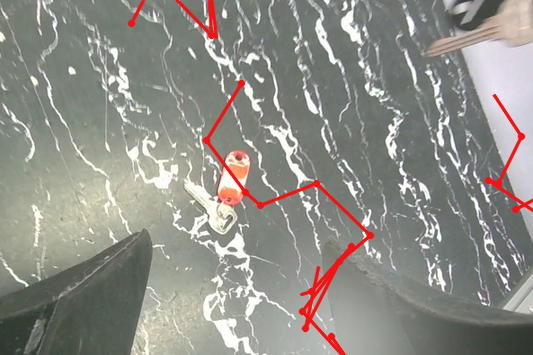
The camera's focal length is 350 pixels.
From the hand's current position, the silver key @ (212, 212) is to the left.
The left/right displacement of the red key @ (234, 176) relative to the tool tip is 3 mm left.
